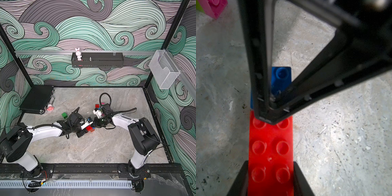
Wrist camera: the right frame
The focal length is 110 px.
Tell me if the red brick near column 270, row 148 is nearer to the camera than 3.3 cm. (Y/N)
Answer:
N.
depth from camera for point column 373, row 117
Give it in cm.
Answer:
Approx. 16 cm.
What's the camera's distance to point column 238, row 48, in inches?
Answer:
Approx. 6 in.
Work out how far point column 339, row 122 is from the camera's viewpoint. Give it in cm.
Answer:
Approx. 15 cm.
